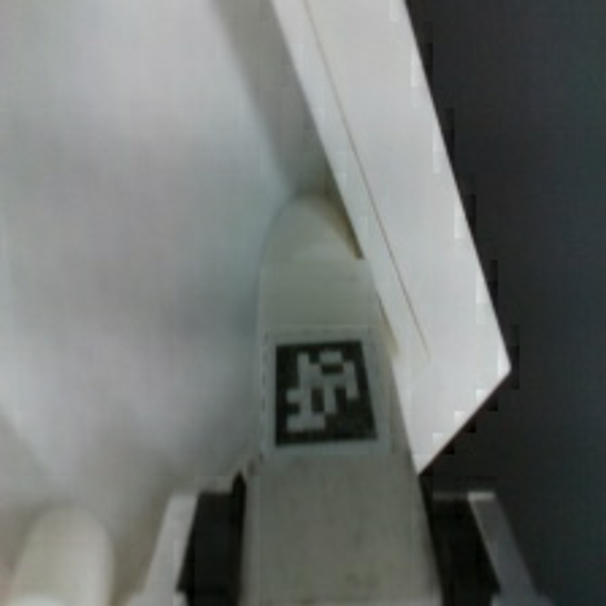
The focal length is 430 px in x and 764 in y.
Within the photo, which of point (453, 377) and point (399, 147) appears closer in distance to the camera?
point (399, 147)

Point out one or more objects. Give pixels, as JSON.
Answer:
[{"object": "tagged leg", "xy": [328, 366]}]

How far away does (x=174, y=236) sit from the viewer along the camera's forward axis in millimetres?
145

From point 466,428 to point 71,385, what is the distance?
0.154 metres

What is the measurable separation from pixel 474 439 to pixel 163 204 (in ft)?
0.441

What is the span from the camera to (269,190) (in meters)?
0.144

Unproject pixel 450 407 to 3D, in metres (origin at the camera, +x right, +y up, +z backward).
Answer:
(0.047, -0.020, -0.141)

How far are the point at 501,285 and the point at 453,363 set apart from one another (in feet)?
0.135

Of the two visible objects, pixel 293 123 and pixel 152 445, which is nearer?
pixel 293 123

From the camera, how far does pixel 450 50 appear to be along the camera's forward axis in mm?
141

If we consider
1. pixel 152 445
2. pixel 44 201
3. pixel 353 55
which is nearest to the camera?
pixel 353 55

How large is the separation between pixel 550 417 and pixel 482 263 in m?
0.056

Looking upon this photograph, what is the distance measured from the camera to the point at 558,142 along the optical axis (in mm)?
152

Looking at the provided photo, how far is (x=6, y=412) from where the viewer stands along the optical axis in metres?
0.153

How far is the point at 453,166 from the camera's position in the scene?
150 millimetres

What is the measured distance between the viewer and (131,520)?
171 mm

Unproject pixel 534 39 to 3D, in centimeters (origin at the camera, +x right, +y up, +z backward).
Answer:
(7.5, 4.8, -14.3)

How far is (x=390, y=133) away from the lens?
11.7 cm
